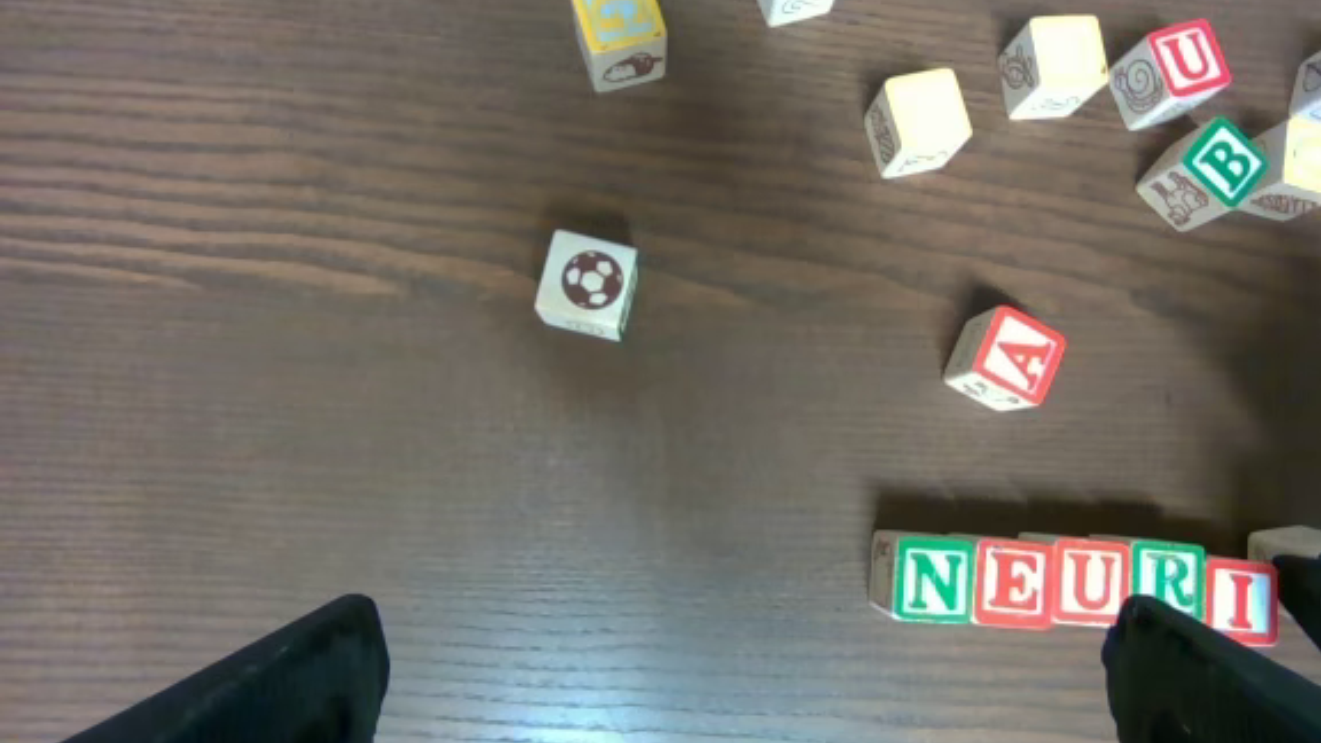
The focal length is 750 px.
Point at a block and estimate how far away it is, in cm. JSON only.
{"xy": [638, 47], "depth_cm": 28.0}
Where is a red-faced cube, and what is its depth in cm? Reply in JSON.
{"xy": [1241, 581], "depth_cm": 27.8}
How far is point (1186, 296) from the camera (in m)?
0.324
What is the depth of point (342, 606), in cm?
9.1
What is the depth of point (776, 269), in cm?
30.4
